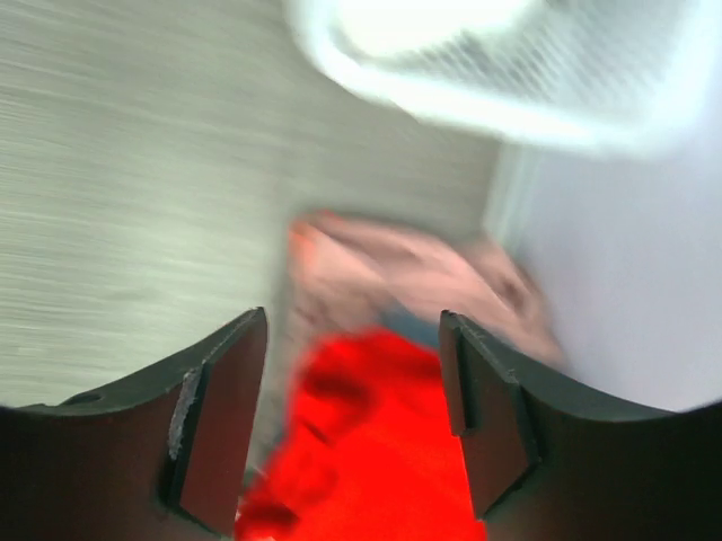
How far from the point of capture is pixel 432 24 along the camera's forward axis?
0.314 metres

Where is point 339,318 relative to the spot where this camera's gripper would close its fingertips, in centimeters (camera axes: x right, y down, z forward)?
(-1.7, 2.2, 21.7)

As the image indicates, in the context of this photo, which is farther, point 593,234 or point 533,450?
point 593,234

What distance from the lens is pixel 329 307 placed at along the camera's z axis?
0.366 metres

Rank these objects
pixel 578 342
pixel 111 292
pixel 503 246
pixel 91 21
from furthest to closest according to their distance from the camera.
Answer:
pixel 503 246 → pixel 578 342 → pixel 111 292 → pixel 91 21

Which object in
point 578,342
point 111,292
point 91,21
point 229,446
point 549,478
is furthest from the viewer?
point 578,342

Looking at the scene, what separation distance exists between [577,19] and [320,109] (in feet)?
0.695

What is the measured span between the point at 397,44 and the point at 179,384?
11.89 inches

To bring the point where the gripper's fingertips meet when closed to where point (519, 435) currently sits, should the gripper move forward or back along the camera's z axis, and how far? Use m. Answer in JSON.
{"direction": "back", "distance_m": 0.068}

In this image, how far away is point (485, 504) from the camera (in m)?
0.104

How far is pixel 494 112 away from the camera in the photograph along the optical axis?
30.7 centimetres

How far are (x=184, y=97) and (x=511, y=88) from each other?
240mm

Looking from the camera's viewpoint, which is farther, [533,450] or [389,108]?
[389,108]

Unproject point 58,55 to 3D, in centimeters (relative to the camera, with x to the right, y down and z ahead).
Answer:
(-20.7, -14.6, 29.7)

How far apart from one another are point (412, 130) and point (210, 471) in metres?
0.318

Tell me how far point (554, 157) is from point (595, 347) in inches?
6.84

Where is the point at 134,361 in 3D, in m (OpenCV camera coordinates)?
(-0.185, 0.074, 0.356)

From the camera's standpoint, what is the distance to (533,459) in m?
0.075

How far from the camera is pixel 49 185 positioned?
0.314 m

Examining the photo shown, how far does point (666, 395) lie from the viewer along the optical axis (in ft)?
0.957

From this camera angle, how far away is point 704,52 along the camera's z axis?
0.948 ft

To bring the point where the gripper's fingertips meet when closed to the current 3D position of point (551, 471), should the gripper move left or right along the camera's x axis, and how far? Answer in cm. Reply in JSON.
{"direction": "right", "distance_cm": 3.2}

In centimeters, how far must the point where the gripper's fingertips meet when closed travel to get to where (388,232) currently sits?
21.7

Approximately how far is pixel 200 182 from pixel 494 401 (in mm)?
299

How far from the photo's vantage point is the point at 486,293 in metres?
0.375

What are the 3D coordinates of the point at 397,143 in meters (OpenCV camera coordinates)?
(0.029, -0.104, 0.362)
